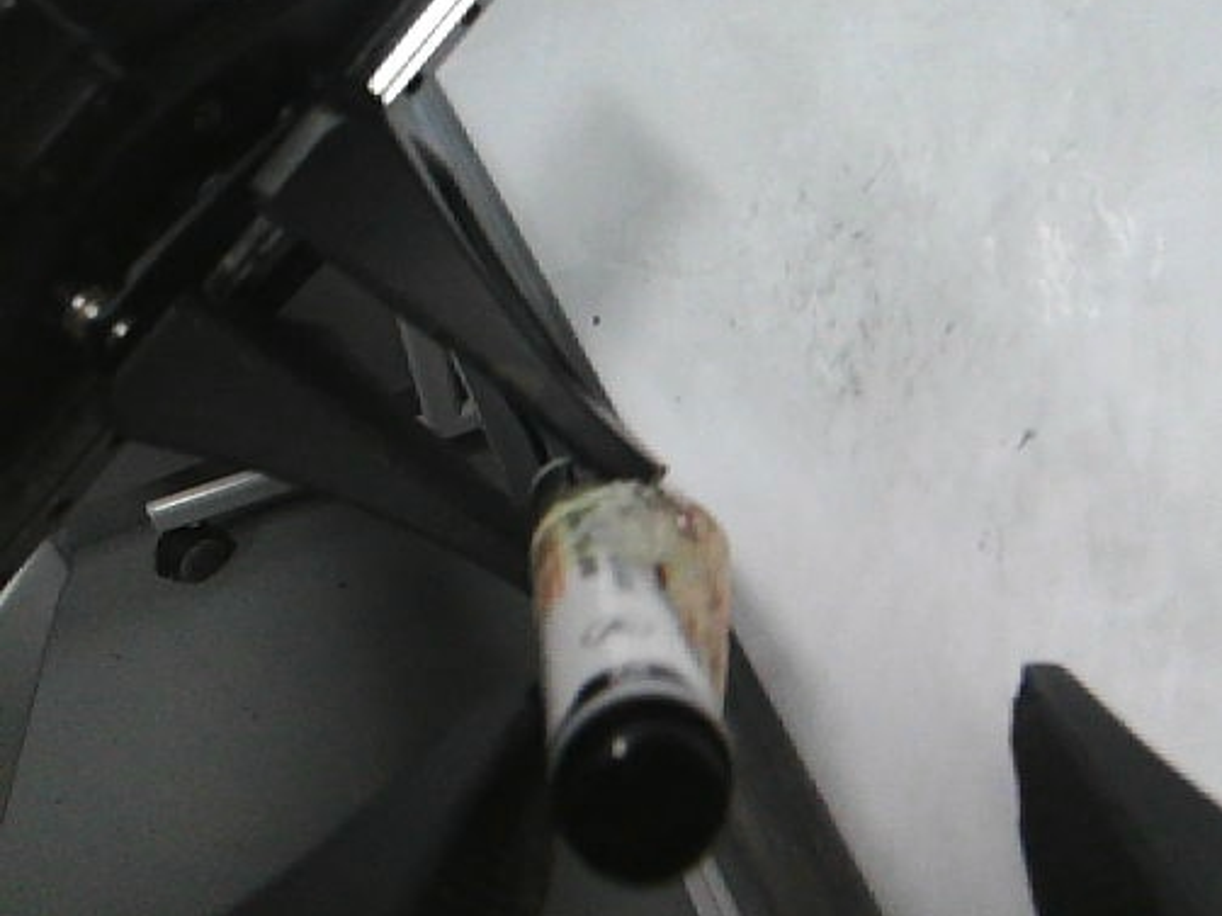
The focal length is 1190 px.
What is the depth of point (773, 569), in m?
0.25
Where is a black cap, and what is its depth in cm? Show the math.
Position in the image: (645, 776)
Edge pixels: (611, 876), (669, 700)
Size in pixels = √((669 − 611)² + (876 − 700)²) = 185 px
True size ≈ 1.4 cm
Distance from the camera = focal length × true size / size in pixels = 1190 × 1.4 / 185 = 9.0 cm
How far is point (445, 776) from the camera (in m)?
0.09
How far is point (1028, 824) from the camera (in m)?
0.11
